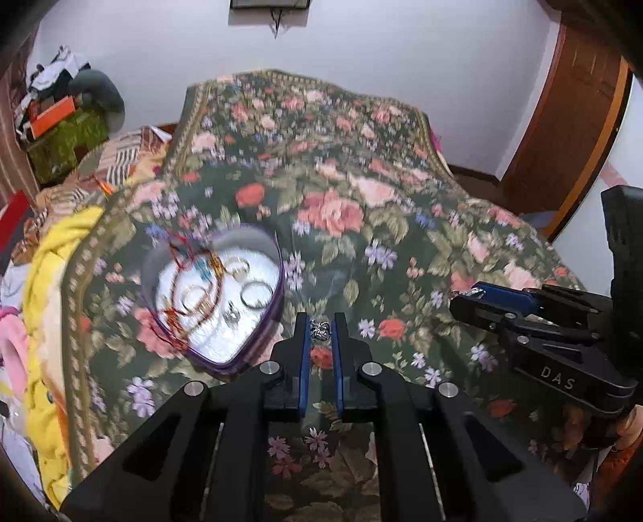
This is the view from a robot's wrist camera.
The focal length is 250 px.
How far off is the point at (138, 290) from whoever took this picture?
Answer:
About 15.2 centimeters.
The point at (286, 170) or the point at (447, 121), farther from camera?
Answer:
The point at (447, 121).
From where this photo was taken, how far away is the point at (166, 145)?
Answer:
About 48.1 centimeters.
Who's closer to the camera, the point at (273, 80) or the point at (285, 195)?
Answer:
The point at (285, 195).
